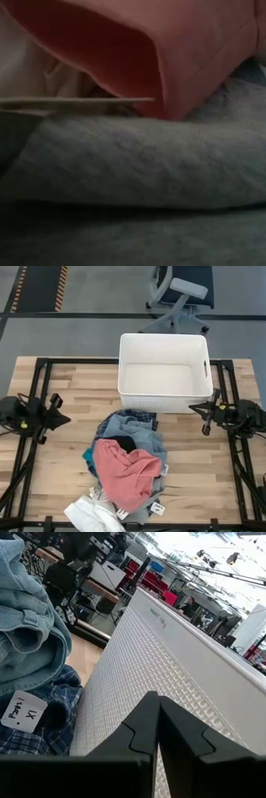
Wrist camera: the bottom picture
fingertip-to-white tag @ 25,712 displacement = 13.3 cm left, 9.2 cm down, 14.9 cm forward
